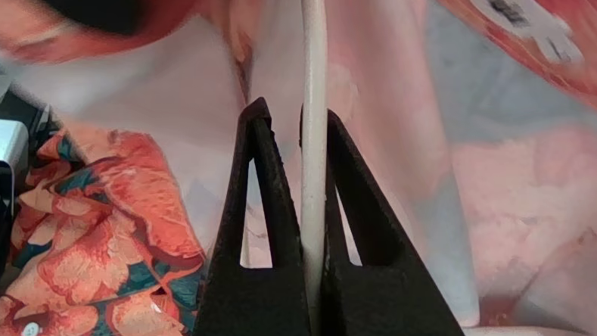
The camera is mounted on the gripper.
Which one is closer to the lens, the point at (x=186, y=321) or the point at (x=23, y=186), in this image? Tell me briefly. The closer one is the point at (x=186, y=321).
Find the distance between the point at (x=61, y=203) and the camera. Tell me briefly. I'd estimate 15.0 in.
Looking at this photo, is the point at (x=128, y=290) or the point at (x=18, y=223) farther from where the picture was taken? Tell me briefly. the point at (x=18, y=223)
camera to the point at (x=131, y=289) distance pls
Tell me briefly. About 12.5 in from the camera.
